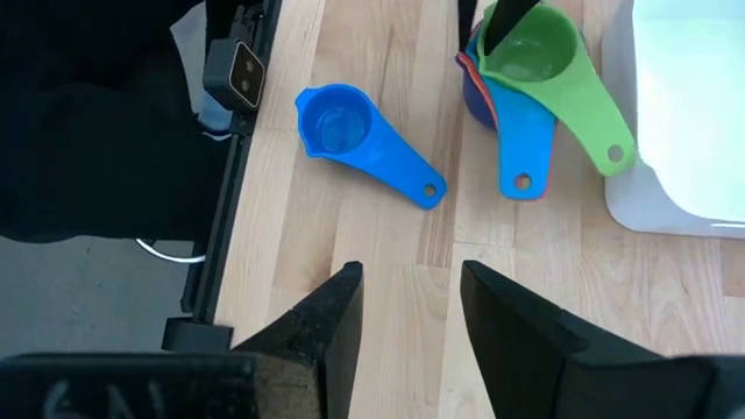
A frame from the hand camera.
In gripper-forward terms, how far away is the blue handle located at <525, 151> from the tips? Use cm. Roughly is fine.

14 centimeters

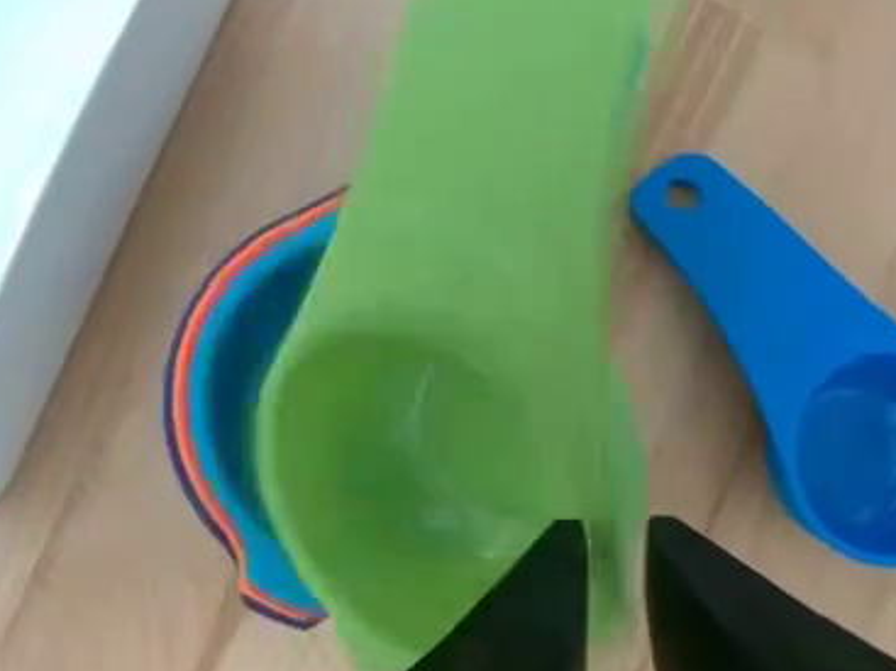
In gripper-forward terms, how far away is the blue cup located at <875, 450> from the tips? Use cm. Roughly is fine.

13 centimeters

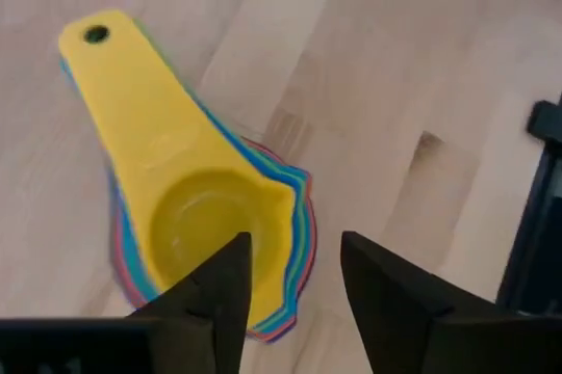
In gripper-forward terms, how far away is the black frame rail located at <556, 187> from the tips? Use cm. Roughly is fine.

14 centimeters

